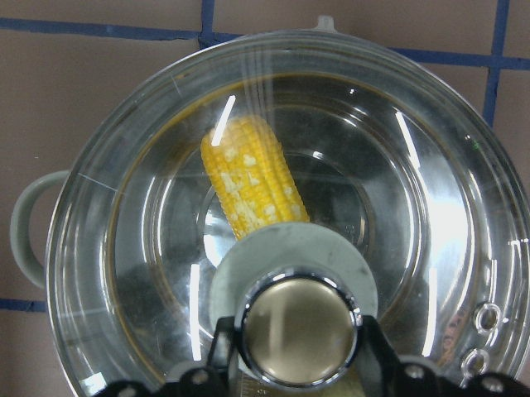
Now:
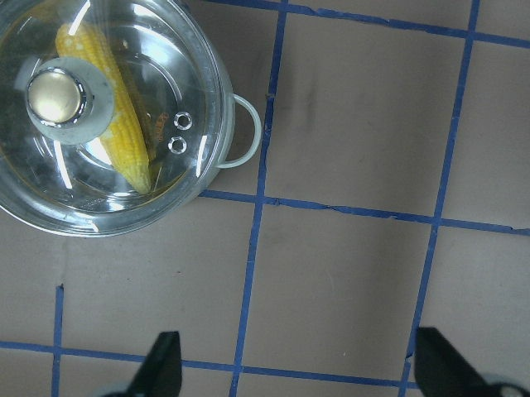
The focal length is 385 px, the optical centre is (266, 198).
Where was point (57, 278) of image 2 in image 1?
out of view
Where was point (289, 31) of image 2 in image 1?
[504, 95]
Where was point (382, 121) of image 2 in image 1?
out of view
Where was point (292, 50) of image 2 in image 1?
[509, 122]
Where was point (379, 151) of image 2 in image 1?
out of view
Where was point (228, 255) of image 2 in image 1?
out of view
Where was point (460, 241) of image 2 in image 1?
out of view
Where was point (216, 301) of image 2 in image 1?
out of view
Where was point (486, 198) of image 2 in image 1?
out of view
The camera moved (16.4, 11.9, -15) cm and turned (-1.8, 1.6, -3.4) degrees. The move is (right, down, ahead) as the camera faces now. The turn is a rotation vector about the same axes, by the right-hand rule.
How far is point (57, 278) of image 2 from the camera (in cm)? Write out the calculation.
Match in image 1: out of view, so can't triangulate
Estimated depth ≈ 50.4 cm
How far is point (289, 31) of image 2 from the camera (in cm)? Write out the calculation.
Match in image 1: (504, 95)
Lens distortion: small
With the camera's turn undone = (504, 95) rotated by (1.8, -1.6, 3.4) degrees = (497, 98)
Shift in x = 497 - 289 = 208 px
Pixels from centre = 497 - 266 = 231 px
Depth = (focal length · move right - pixels from centre · move ahead) / shift = (385 · 16.4 - 231 · (-15)) / 208 = (6314 - (-3465)) / 208 = 9779 / 208 = 47.0 cm
